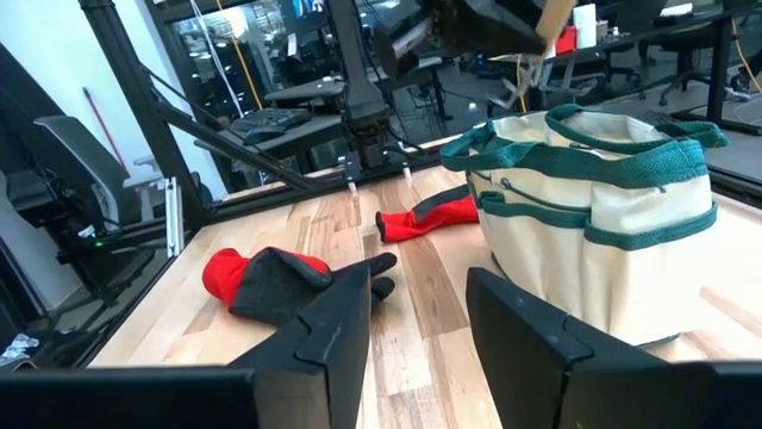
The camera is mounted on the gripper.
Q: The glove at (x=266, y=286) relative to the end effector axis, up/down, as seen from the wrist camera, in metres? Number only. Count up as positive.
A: -0.167
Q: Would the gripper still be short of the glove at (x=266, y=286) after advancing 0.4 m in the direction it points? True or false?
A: false
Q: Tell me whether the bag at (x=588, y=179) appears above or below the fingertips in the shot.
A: above
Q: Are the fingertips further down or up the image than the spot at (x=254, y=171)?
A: down
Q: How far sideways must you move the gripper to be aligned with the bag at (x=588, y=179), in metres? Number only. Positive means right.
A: 0.103
